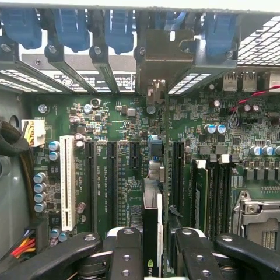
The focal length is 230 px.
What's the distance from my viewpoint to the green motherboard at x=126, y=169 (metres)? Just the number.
0.218
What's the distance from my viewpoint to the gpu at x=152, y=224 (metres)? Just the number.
0.128
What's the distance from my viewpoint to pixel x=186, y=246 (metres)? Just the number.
0.092
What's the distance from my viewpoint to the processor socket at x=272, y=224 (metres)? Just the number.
0.224
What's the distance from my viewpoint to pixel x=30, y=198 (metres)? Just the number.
0.212
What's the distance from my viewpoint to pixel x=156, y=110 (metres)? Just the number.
0.216
